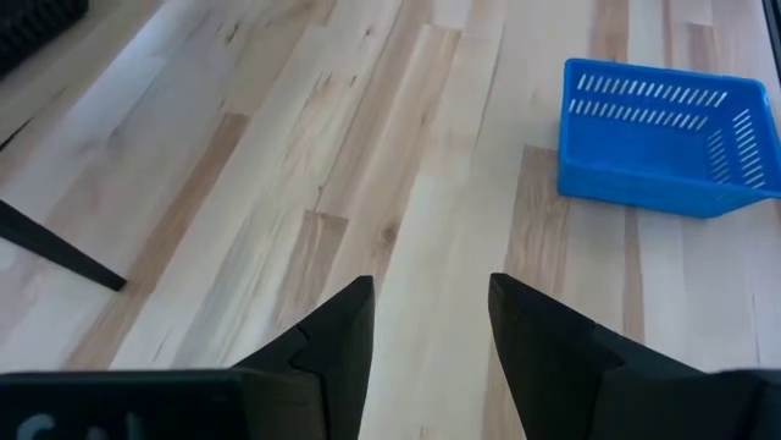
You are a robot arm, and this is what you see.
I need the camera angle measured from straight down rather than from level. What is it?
About 28 degrees
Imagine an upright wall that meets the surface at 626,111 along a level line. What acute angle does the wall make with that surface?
About 7 degrees
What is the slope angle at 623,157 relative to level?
About 1 degree
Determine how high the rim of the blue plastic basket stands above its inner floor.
About 55 mm
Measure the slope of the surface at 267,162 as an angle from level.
About 0 degrees
